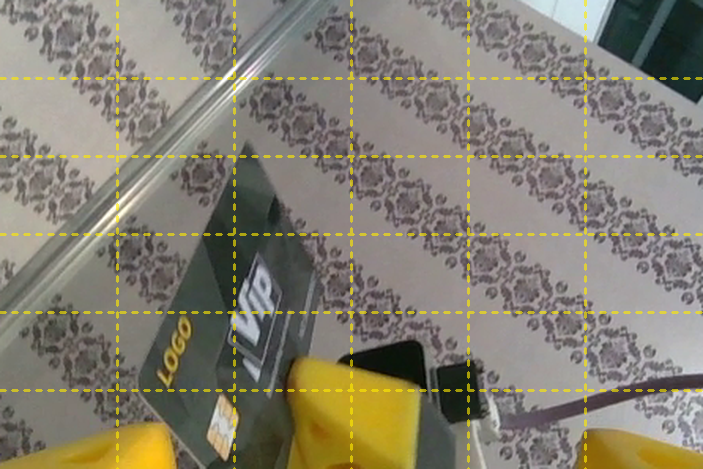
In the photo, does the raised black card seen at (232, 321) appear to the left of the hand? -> yep
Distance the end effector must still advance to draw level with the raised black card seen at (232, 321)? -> 43 mm ahead.
